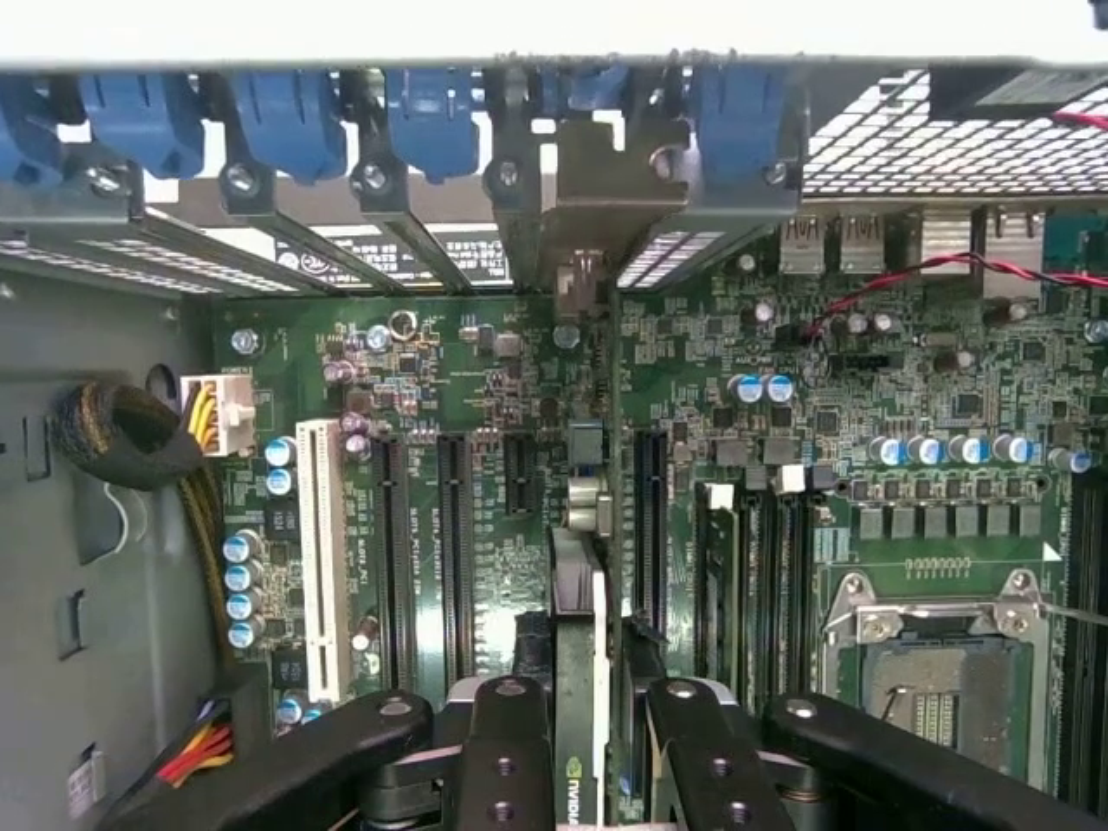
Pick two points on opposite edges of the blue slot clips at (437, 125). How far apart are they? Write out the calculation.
True span ≈ 1.2 cm
Edges: (386, 125), (476, 125)
Span in the image = 476 − 386 = 90 px
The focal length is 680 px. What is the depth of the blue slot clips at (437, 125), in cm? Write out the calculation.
Depth = focal length × true span / span in the image = 680 × 1.2 / 90 = 9.1 cm
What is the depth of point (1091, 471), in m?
0.219
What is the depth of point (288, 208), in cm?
11.0
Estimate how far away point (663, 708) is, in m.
0.102
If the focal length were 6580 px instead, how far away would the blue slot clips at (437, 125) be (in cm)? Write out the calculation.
Depth = focal length × true span / span in the image = 6580 × 1.2 / 90 = 87.7 cm
